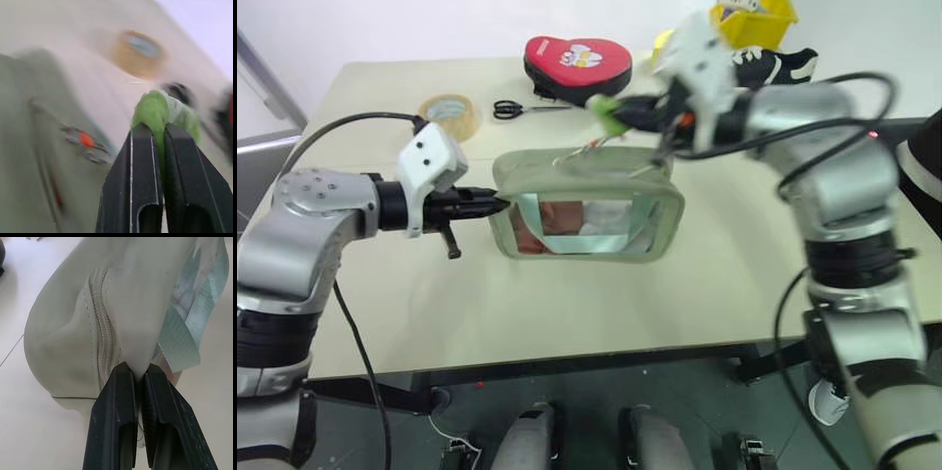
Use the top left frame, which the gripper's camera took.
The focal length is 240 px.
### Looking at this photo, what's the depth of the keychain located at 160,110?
9.3 cm or so.

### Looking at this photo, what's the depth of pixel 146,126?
8.7 cm or so.

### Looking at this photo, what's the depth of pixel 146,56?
48.9 cm or so.

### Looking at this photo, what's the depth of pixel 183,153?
7.1 cm or so.

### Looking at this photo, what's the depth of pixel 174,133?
7.9 cm or so.

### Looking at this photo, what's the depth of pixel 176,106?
10.6 cm or so.

